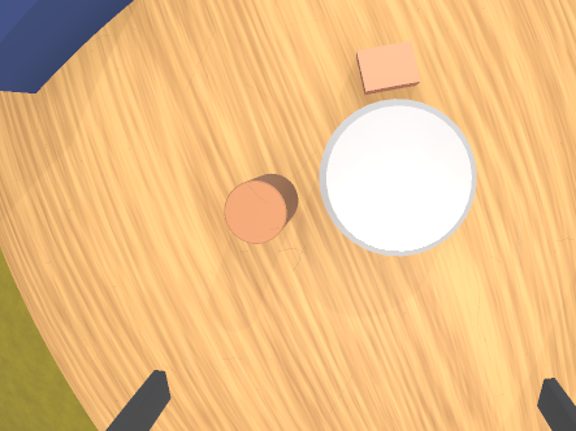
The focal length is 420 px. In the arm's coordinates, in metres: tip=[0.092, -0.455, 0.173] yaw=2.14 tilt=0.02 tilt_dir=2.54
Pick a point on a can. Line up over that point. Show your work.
Can: pixel (398, 177)
Going straight down, the gripper lands at: (353, 245)
Error right in the image ~ 0.023 m
Error up in the image ~ 0.045 m
Image right, in the arm's axes = (cos(yaw), sin(yaw)) = (cos(2.14), sin(2.14)) = (-0.539, 0.842)
Image up, in the arm's axes = (-sin(yaw), cos(yaw)) = (-0.842, -0.539)
Move = error right * image right + error up * image up = 0.023 * (-0.539, 0.842) + 0.045 * (-0.842, -0.539) = (-0.050, -0.005) m
Target = tip + move = (0.092, -0.455) + (-0.050, -0.005) = (0.042, -0.460) m
Length of the move = sqrt((-0.050)**2 + (-0.005)**2) = 0.050 m
Lined up before moving (within 0.02 m)? 0.050 >= 0.02, so no
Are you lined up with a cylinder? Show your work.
Cylinder: pixel (260, 208)
Going straight down, the gripper lands at: (353, 245)
Error right in the image ~ -0.047 m
Error up in the image ~ 0.030 m
Image right, in the arm's axes = (cos(yaw), sin(yaw)) = (cos(2.14), sin(2.14)) = (-0.539, 0.842)
Image up, in the arm's axes = (-sin(yaw), cos(yaw)) = (-0.842, -0.539)
Move = error right * image right + error up * image up = -0.047 * (-0.539, 0.842) + 0.030 * (-0.842, -0.539) = (0.000, -0.056) m
Target = tip + move = (0.092, -0.455) + (0.000, -0.056) = (0.092, -0.511) m
Length of the move = sqrt(0.000**2 + (-0.056)**2) = 0.056 m
Lined up (within 0.02 m)? 0.056 >= 0.02, so no
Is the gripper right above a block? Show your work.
Block: pixel (388, 68)
Going straight down, the gripper lands at: (353, 245)
Error right in the image ~ 0.017 m
Error up in the image ~ 0.105 m
Image right, in the arm's axes = (cos(yaw), sin(yaw)) = (cos(2.14), sin(2.14)) = (-0.539, 0.842)
Image up, in the arm's axes = (-sin(yaw), cos(yaw)) = (-0.842, -0.539)
Move = error right * image right + error up * image up = 0.017 * (-0.539, 0.842) + 0.105 * (-0.842, -0.539) = (-0.098, -0.042) m
Target = tip + move = (0.092, -0.455) + (-0.098, -0.042) = (-0.006, -0.497) m
Length of the move = sqrt((-0.098)**2 + (-0.042)**2) = 0.107 m
Lined up (within 0.02 m)? 0.107 >= 0.02, so no
